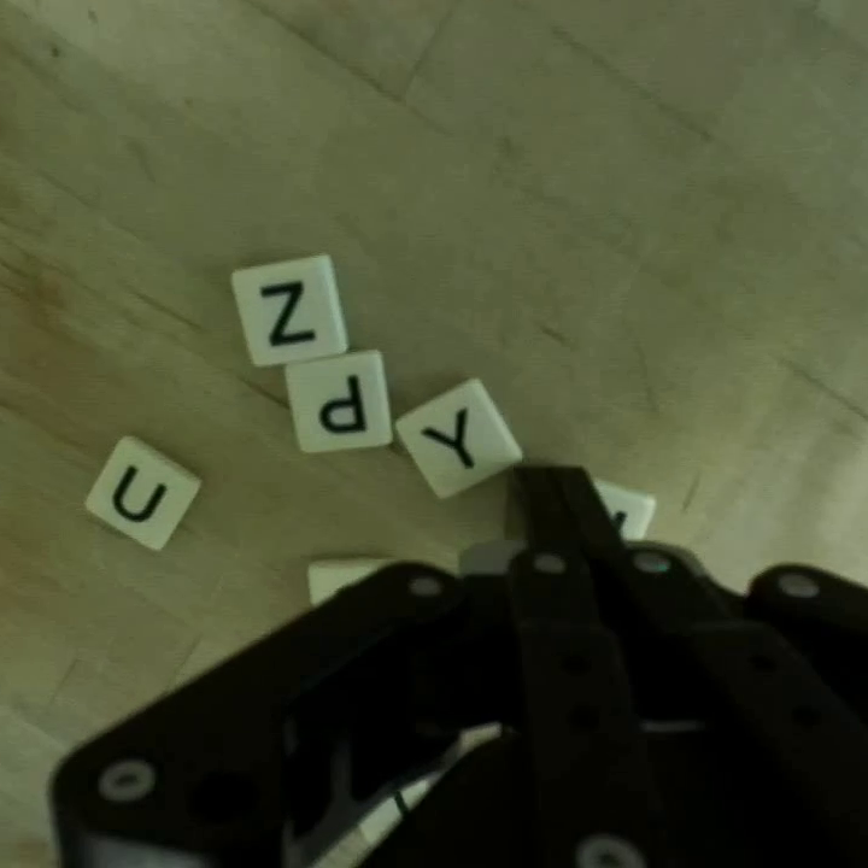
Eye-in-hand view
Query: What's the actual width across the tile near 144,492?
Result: I'd estimate 1.9 cm.
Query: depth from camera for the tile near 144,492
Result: Roughly 18.0 cm.
